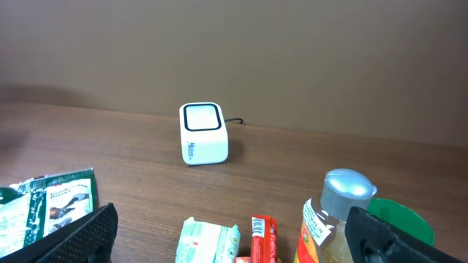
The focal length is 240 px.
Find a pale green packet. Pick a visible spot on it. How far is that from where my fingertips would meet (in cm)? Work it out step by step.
Where the fingertips would meet: at (231, 217), depth ≈ 9.5 cm
Pale green packet: at (208, 241), depth ≈ 26.8 cm
Ahead = object depth - fingertip depth = 26.8 - 9.5 = 17.3 cm
Right of the fingertips ≈ -2.6 cm
Down from the fingertips ≈ 9.1 cm
Distance = sqrt(ahead^2 + right^2 + down^2) = sqrt(17.3^2 + (-2.6)^2 + 9.1^2) = 19.7 cm
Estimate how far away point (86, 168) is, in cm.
44.7
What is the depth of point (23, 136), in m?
0.56
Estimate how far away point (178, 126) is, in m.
0.63
